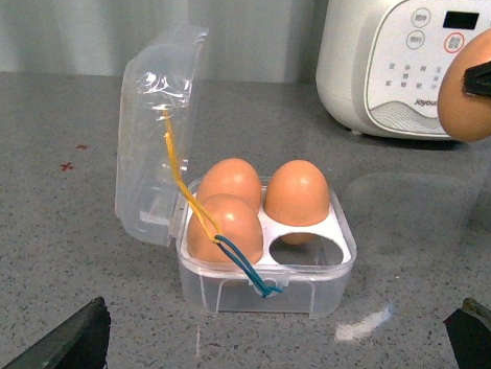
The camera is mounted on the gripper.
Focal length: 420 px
Operator: Figure out whether the white cooker @ [420, 53] lies left or right of the hand.
Robot: right
Operator: Suppose you drive the end effector forward by 20 cm. Would you still come up short of the held egg @ [483, 83]?
Robot: nope
Operator: tell me up or down in the wrist image to point at the held egg @ [483, 83]
Robot: up
Operator: hand lined up w/ the box @ [263, 272] to within 3 cm?
Robot: nope
Operator: On which side, left or right, of the fingers is the held egg @ [483, 83]?
Robot: right
